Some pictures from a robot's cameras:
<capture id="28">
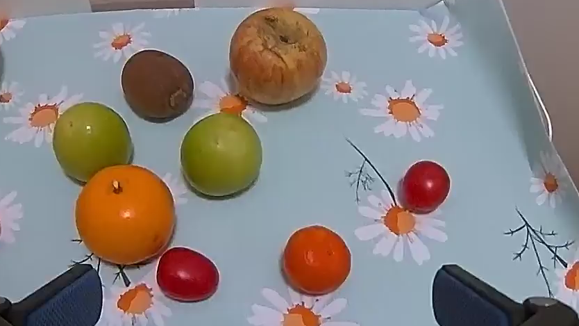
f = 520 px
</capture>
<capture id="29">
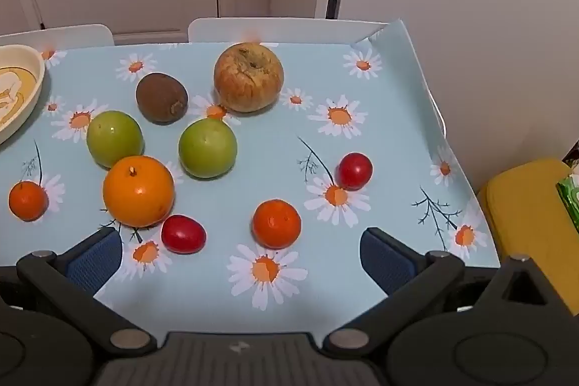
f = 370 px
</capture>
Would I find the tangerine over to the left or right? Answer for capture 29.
Left
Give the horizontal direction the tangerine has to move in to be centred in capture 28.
Right
